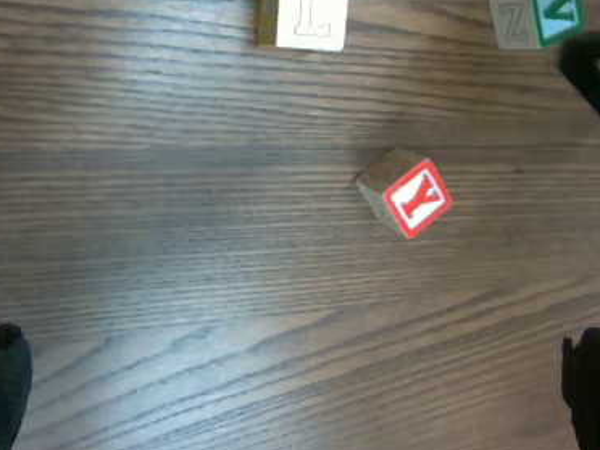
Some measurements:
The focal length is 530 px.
If a printed copy of the photo were rotated by 180 degrees twice, where would the bird block at 400,184 be, right or left? Return JSON.
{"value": "right"}

Would the bird block at 400,184 be in the half of this photo touching the neighbouring image if the neighbour went on the left? Return JSON.
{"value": "no"}

